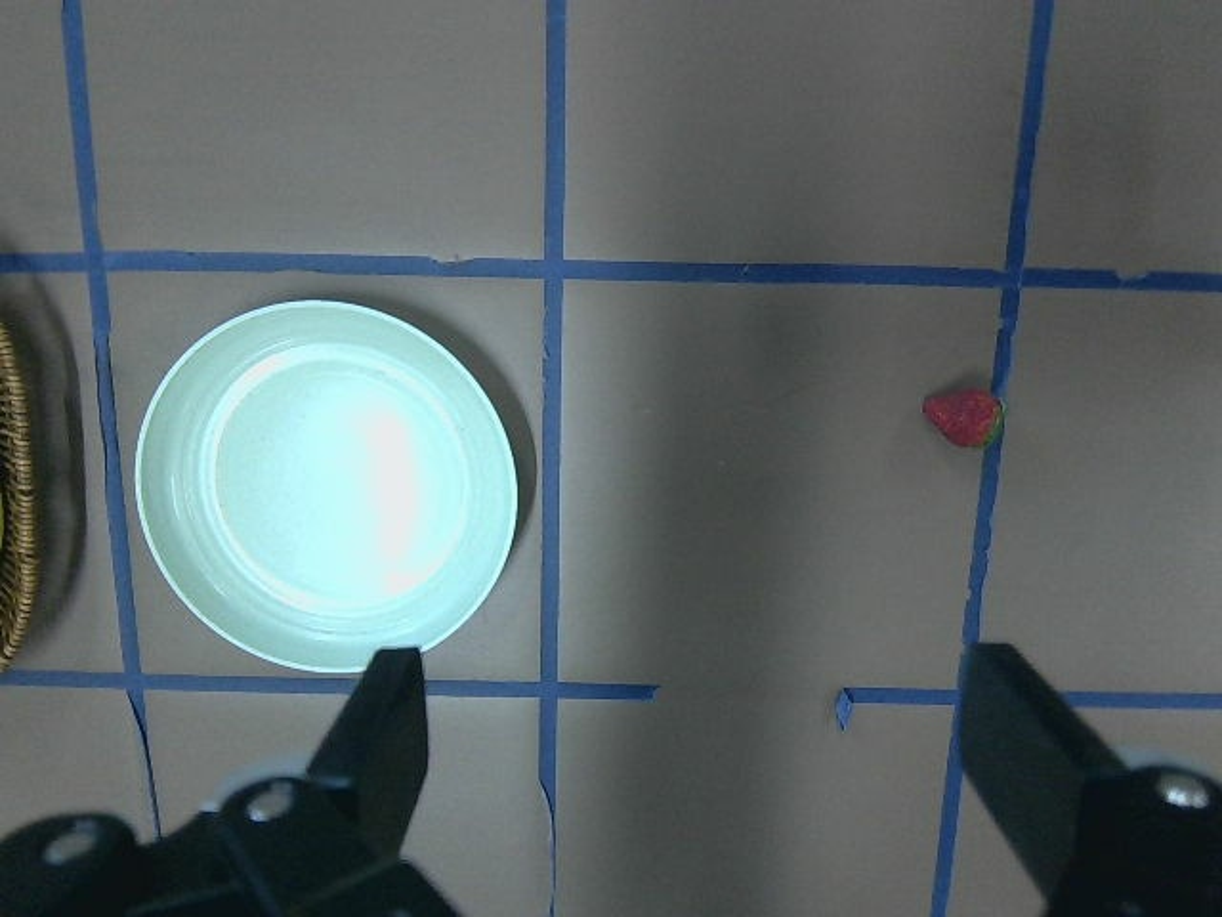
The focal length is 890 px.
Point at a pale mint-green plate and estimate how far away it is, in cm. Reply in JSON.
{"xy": [329, 486], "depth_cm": 48.4}
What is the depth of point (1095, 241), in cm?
46.1
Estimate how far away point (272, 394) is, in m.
0.473
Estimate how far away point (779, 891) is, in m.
0.542
